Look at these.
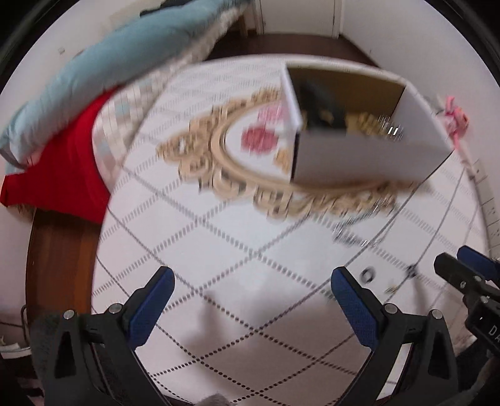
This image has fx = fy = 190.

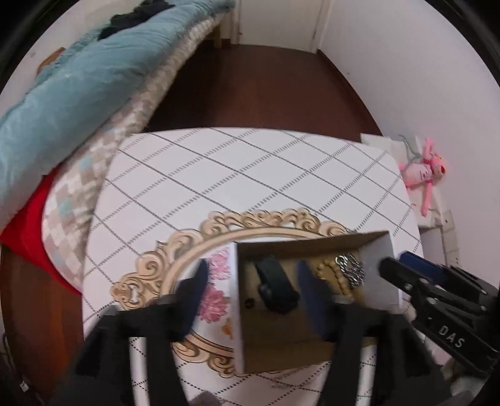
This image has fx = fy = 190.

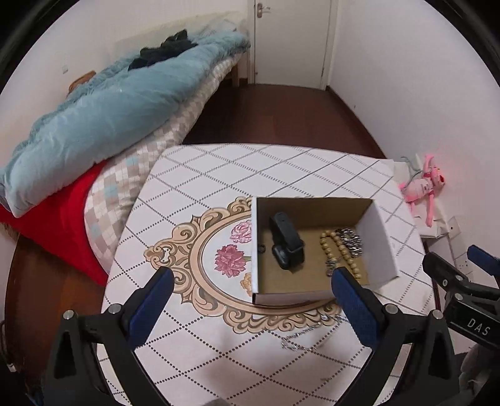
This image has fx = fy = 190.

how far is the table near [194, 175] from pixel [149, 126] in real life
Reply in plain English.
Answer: Around 8.0 inches.
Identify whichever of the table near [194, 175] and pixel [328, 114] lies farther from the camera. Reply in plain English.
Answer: Pixel [328, 114] is further away.
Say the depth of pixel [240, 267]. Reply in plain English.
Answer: Somewhere near 9.8 inches.
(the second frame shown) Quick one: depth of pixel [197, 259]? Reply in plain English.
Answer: Pixel [197, 259] sits about 8.5 inches away.
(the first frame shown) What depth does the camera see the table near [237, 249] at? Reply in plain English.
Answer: I'd estimate 6.4 inches.
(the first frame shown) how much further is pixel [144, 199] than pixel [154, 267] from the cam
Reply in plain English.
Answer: 1.2 inches.
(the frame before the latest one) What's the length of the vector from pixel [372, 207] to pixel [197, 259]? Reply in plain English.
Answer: Estimated: 10.5 inches.
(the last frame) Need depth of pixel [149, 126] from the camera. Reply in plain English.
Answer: 15.2 inches or so.
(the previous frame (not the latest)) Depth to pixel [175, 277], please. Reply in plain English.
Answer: Roughly 8.1 inches from the viewpoint.
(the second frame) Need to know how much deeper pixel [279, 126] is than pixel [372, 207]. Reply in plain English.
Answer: It's 26.0 inches deeper.
